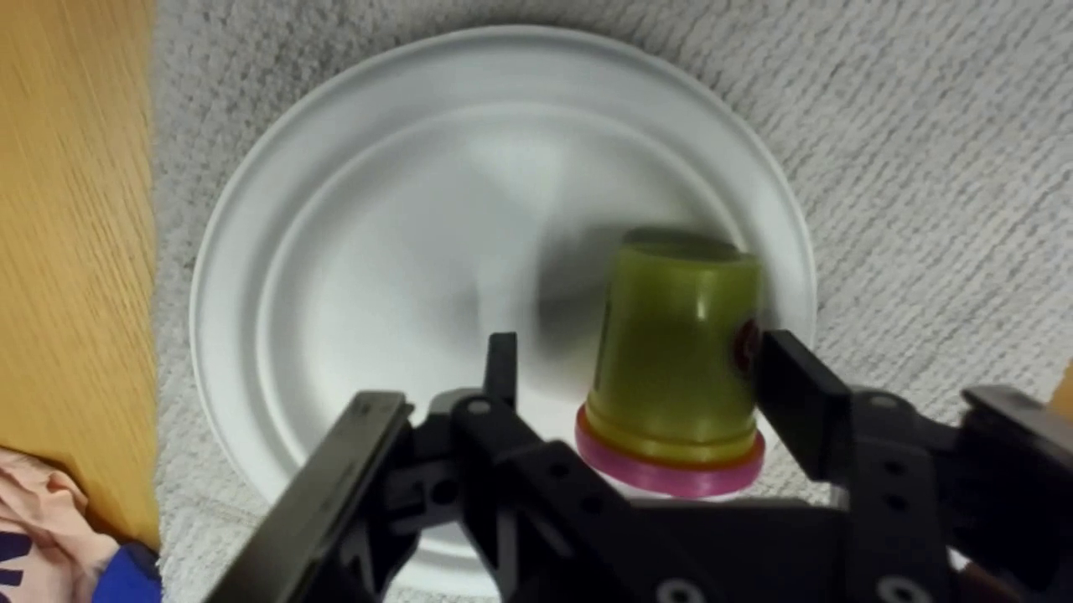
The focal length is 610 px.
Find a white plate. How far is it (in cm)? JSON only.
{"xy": [433, 199], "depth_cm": 16.5}
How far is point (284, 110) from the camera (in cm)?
15.5
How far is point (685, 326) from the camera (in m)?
0.151
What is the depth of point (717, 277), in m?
0.149
